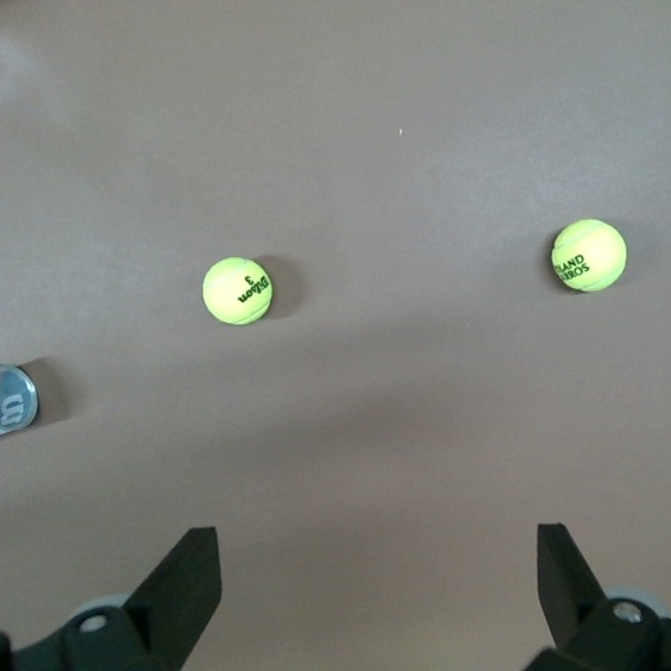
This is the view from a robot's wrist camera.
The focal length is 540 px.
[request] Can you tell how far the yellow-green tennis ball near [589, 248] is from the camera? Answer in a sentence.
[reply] I'd estimate 49.4 cm.
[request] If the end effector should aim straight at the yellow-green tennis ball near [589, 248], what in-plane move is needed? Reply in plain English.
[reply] Needs 17.4 cm to the right and 10.3 cm up to point at the yellow-green tennis ball near [589, 248].
